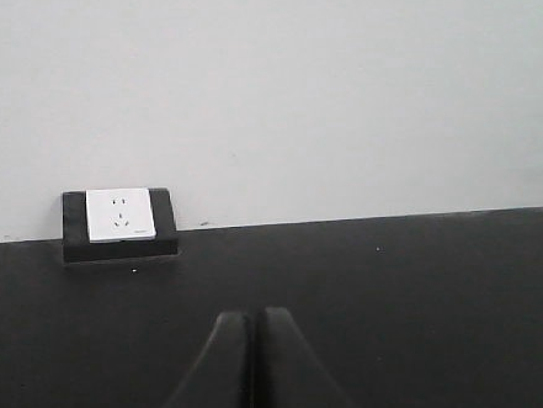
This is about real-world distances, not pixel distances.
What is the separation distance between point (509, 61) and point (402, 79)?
0.186 m

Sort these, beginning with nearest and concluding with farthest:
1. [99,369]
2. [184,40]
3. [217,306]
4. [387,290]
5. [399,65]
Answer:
[99,369] < [217,306] < [387,290] < [184,40] < [399,65]

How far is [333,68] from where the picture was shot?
0.881 meters

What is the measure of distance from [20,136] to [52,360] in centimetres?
34.1

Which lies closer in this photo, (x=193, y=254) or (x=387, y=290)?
(x=387, y=290)

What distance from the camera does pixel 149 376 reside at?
0.543 m

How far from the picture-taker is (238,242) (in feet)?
2.807

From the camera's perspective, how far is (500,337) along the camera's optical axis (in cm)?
65.1

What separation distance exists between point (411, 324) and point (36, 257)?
46.6cm

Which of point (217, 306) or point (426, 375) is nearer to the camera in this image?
point (426, 375)

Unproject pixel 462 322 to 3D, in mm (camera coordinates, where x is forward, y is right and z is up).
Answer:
(676, 208, -129)

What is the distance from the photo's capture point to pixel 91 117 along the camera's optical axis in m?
0.798

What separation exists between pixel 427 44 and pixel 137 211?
1.613 ft

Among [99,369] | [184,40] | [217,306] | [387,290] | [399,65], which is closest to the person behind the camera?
[99,369]

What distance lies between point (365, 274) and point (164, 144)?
0.324 metres

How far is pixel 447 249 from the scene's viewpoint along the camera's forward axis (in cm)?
87.3

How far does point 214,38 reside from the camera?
0.812 meters

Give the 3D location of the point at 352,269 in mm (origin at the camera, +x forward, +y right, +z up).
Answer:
(793, 105, -85)

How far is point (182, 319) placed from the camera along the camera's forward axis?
64.3cm

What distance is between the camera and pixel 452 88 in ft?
3.138

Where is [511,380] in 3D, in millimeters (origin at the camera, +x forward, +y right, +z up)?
(574, 221, -162)

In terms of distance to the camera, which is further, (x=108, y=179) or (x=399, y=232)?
(x=399, y=232)

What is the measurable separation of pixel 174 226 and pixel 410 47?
436mm
